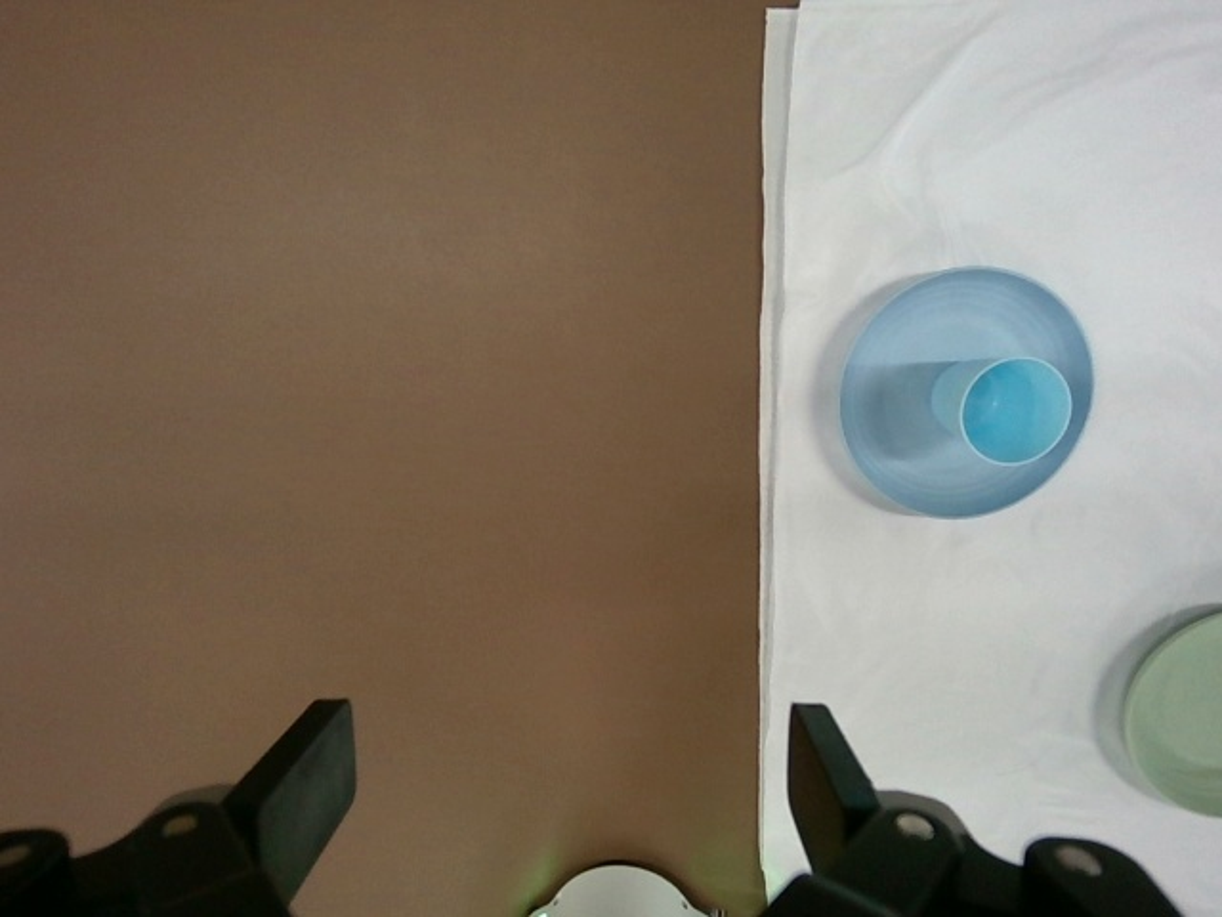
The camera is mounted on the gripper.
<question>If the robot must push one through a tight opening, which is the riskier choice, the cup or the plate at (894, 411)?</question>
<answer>The plate.</answer>
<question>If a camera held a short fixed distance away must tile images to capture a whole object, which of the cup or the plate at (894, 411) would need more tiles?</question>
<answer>The plate.</answer>
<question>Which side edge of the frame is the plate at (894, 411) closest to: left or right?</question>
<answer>Right.</answer>
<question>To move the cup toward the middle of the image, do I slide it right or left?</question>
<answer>Left.</answer>
